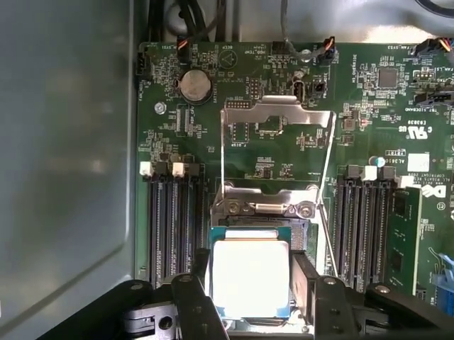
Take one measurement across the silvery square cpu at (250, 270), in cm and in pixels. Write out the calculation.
Real size ≈ 4.7 cm
Edge pixels: (250, 229), (250, 316)
Apparent size = 316 − 229 = 87 px
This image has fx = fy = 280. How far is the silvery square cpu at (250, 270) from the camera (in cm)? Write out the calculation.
Depth = focal length × real size / apparent size = 280 × 4.7 / 87 = 15.1 cm
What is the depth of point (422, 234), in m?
0.181
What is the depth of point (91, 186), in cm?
14.2
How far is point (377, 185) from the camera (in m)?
0.170
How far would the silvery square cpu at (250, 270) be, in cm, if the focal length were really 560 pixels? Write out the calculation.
Depth = focal length × real size / apparent size = 560 × 4.7 / 87 = 30.3 cm
